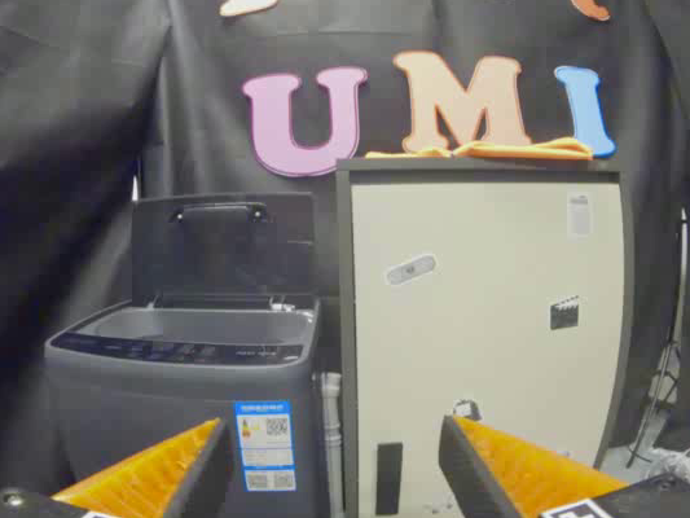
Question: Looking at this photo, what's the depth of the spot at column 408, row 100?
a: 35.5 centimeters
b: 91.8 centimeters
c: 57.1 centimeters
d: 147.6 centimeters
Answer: b

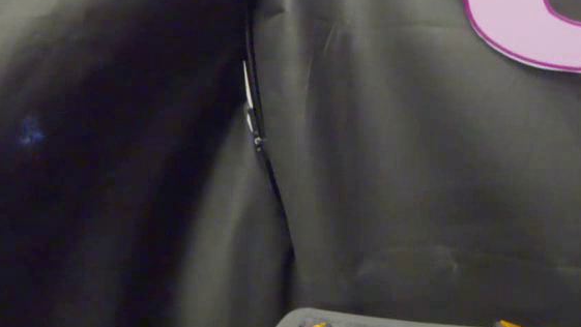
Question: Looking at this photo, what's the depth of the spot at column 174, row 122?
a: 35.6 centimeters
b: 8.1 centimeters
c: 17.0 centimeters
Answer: a

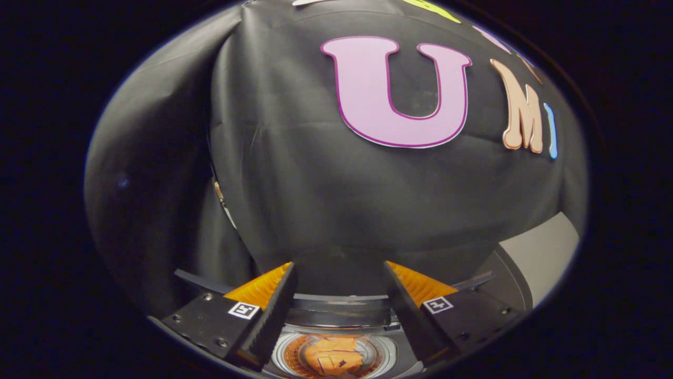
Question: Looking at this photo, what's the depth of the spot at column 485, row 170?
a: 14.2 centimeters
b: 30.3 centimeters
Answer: b

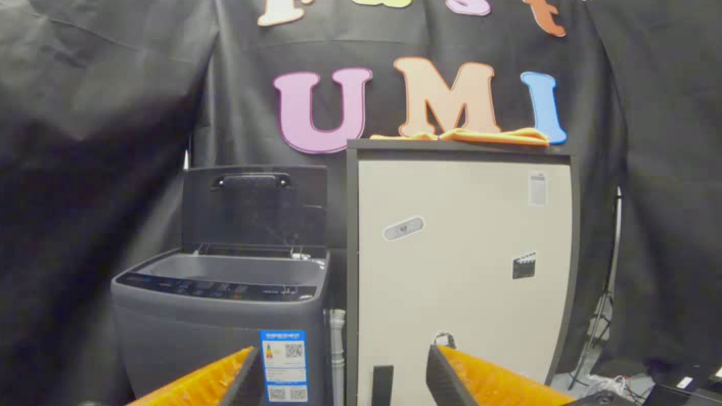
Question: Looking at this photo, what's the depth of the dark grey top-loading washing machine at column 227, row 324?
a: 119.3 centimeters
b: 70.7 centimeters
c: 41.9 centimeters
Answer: c

